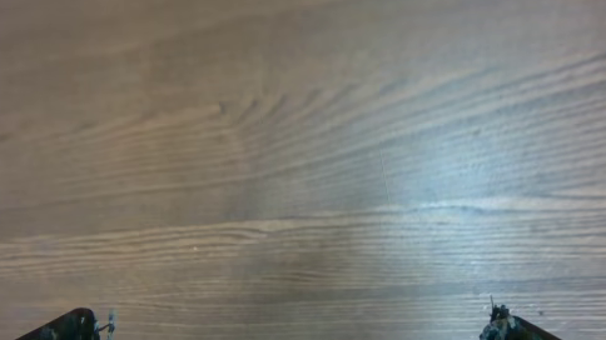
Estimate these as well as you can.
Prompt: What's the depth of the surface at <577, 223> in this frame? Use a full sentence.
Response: The surface at <577, 223> lies at roughly 34.0 centimetres from the camera.

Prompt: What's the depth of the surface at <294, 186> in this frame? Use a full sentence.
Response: The surface at <294, 186> lies at roughly 39.0 centimetres from the camera.

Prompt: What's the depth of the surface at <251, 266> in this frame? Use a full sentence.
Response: The surface at <251, 266> lies at roughly 38.6 centimetres from the camera.

